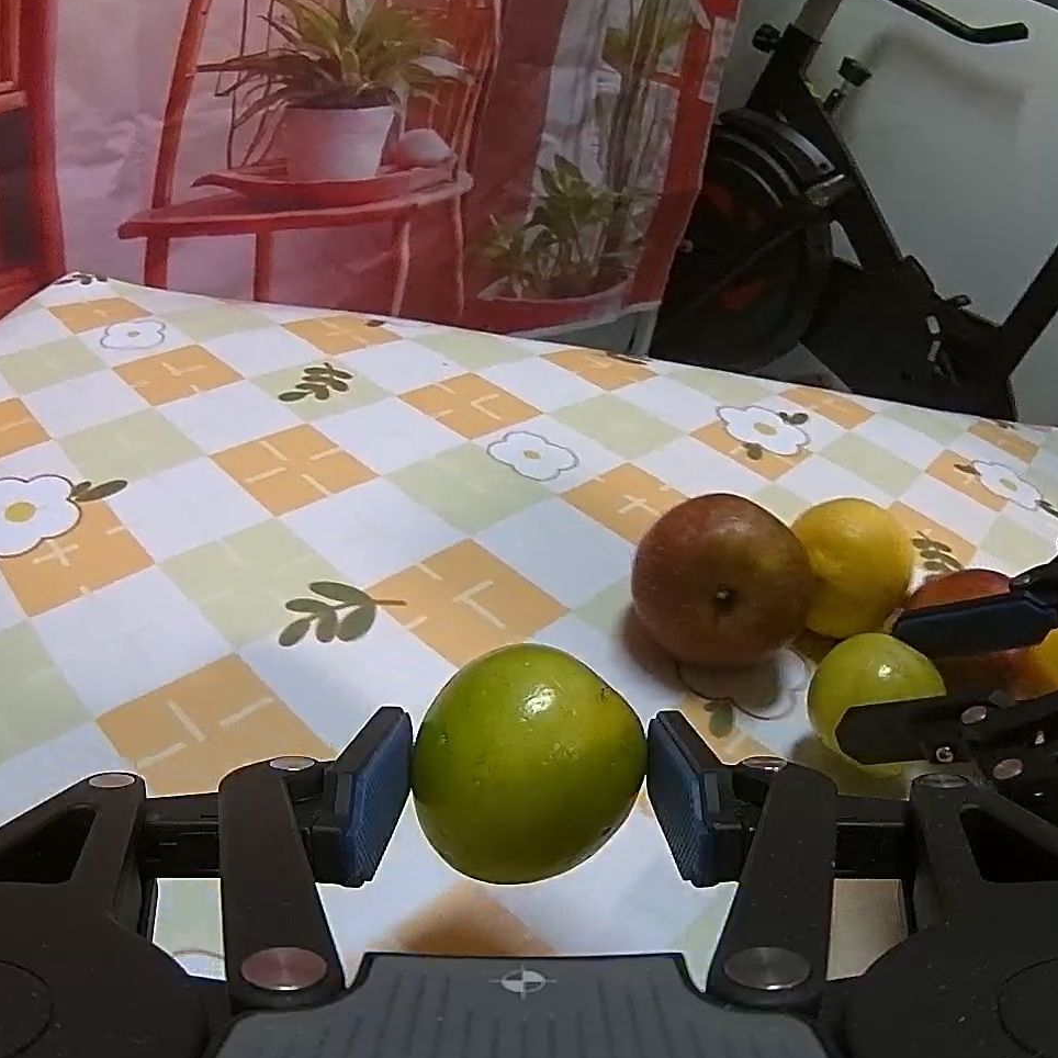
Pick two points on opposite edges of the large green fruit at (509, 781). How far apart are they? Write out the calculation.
Actual size ≈ 4.4 cm
Edges: (442, 857), (601, 679)
Apparent size = √((601 - 442)² + (857 - 679)²) = 239 px
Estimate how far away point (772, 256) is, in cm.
133.3
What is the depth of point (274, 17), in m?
0.655
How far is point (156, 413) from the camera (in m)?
0.373
